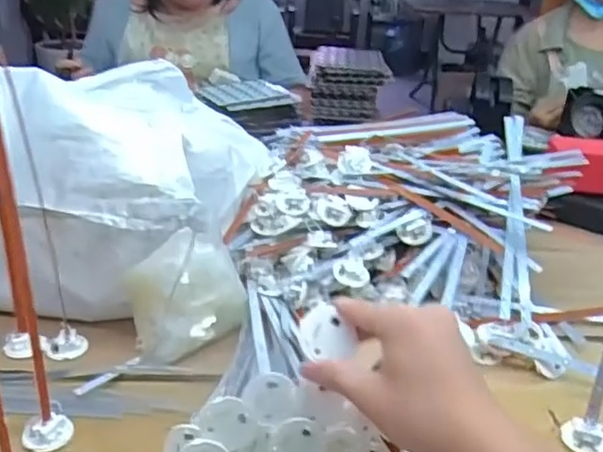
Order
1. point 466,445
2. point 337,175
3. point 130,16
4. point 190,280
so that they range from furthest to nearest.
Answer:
point 130,16 → point 337,175 → point 190,280 → point 466,445

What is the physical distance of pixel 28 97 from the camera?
618 millimetres

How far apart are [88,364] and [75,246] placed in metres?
0.115

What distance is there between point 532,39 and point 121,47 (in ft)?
3.460

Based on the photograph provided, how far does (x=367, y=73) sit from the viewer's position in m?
1.062

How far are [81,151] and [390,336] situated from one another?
1.122ft

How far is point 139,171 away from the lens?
0.535m

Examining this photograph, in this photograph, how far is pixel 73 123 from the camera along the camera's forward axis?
0.559 meters

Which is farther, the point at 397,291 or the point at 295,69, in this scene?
the point at 295,69

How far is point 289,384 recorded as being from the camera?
43.5 cm

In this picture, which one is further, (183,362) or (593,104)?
(593,104)

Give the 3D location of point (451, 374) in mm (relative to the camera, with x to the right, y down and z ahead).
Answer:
(84, 82, 345)

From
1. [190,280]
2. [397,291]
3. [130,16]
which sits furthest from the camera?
[130,16]

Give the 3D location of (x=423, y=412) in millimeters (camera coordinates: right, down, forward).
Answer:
(67, 103, 341)

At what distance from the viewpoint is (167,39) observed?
147.8 cm

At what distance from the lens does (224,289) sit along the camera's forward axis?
2.061ft

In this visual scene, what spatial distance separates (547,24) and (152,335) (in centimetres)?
145.8

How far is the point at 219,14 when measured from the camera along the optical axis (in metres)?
1.523

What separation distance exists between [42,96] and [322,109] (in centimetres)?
57.7

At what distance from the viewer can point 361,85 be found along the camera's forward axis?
1.077m

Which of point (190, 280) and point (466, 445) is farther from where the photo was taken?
point (190, 280)

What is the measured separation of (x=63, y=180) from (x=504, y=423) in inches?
16.77

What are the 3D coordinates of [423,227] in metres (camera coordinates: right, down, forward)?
(0.138, 0.002, 0.700)
